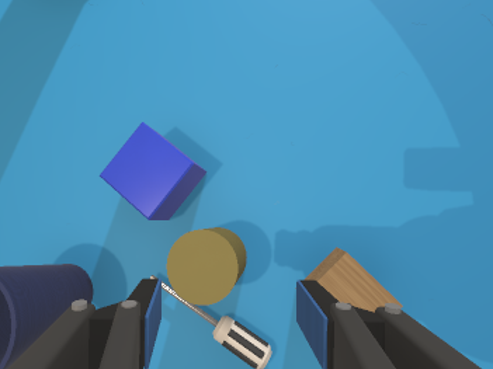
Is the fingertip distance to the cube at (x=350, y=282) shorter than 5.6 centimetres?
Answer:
No.
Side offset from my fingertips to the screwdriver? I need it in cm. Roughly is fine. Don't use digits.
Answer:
Right one centimetre.
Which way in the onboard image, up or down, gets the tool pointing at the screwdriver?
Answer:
Down.
